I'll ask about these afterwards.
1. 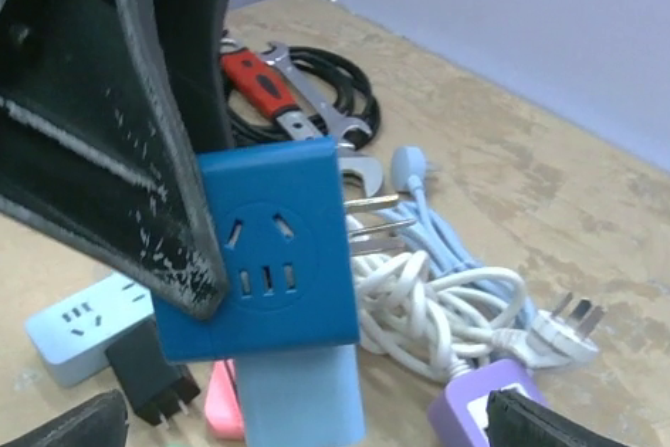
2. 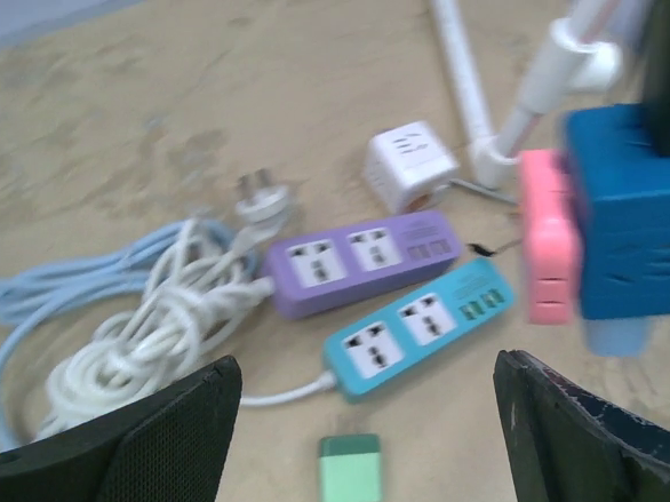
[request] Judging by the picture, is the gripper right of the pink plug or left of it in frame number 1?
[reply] Right
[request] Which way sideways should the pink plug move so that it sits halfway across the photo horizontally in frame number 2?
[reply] Left
